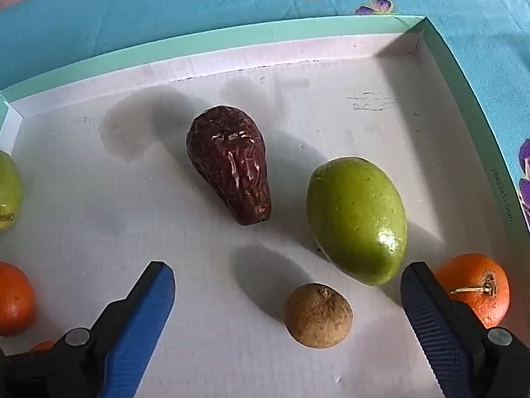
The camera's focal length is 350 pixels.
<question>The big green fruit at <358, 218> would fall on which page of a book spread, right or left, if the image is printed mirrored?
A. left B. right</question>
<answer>A</answer>
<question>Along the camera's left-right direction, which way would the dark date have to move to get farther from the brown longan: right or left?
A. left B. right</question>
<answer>A</answer>
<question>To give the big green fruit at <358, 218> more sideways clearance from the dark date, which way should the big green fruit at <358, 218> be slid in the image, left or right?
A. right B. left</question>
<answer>A</answer>
